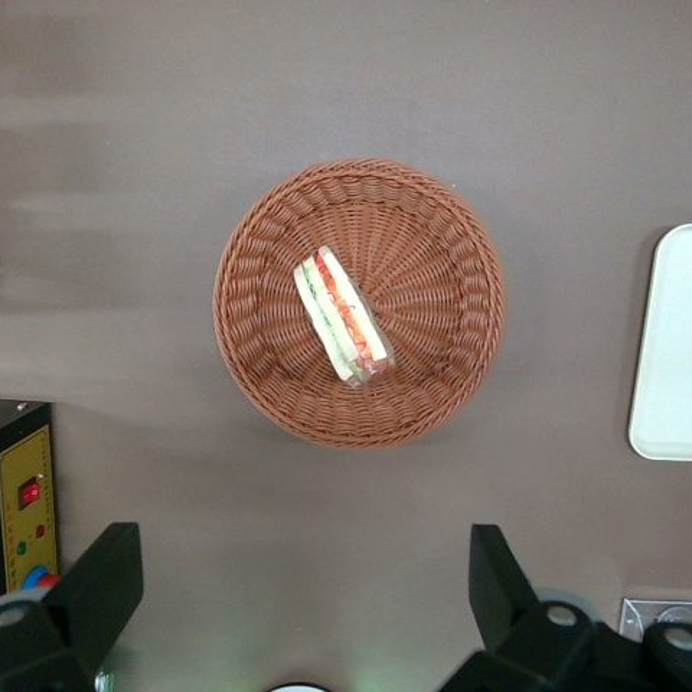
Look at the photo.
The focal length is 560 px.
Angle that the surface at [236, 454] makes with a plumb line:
90 deg
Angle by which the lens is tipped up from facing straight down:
11 deg
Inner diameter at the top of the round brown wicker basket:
273 millimetres
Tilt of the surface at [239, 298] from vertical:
30 deg
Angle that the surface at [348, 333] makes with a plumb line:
50 deg
